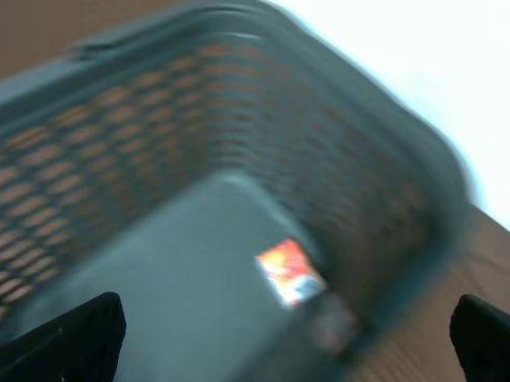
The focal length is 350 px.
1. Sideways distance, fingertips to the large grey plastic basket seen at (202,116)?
left by 9.4 centimetres
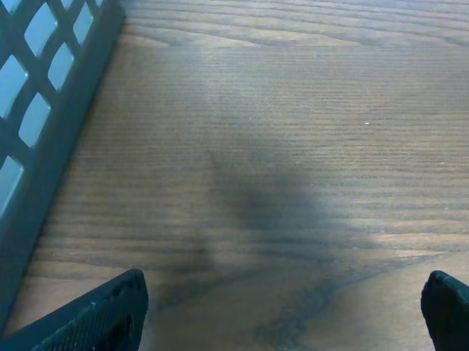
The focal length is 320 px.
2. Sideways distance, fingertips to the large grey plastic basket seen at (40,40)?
left by 11.2 centimetres
